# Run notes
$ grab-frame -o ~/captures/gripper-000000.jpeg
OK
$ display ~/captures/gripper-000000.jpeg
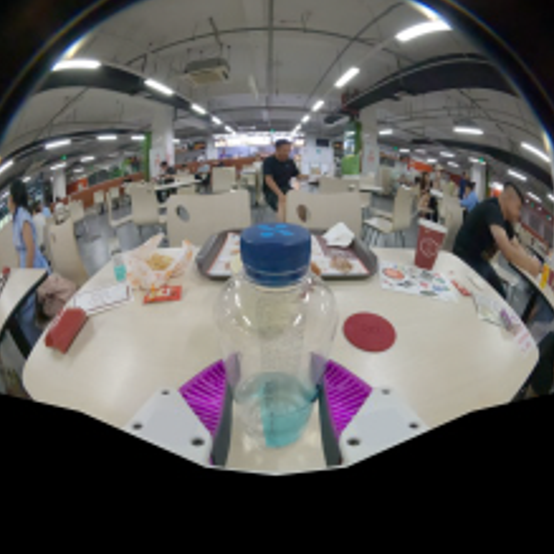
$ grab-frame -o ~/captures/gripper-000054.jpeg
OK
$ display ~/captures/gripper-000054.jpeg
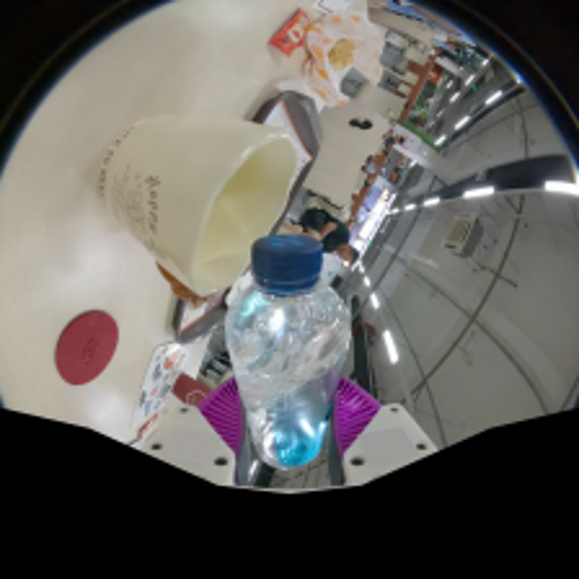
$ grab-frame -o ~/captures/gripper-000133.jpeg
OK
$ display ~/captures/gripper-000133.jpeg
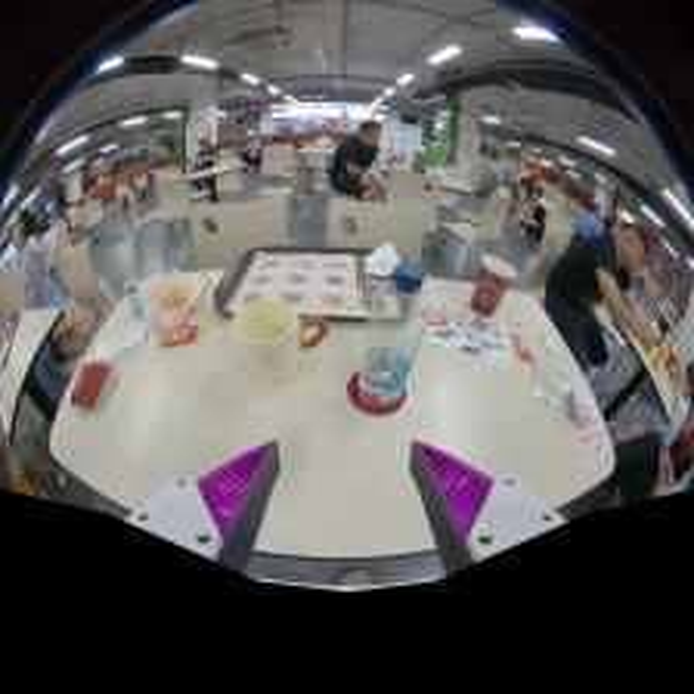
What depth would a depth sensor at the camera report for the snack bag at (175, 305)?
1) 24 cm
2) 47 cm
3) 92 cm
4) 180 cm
2)
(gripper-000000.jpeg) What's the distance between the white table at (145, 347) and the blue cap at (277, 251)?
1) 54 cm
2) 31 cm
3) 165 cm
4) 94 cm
2)
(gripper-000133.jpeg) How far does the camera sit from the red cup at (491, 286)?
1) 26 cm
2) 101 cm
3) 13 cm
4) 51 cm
4)
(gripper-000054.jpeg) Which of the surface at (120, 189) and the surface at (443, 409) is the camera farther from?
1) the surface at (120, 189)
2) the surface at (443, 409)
2)
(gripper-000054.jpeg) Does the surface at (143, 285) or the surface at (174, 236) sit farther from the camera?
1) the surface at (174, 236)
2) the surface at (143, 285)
2)
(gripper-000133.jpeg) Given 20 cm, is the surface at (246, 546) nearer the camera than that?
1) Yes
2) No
1)
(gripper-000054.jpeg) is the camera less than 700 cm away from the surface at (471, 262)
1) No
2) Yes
2)
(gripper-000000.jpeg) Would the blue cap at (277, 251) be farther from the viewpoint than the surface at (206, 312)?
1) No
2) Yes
1)
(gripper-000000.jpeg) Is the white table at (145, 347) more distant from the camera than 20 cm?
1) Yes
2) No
1)
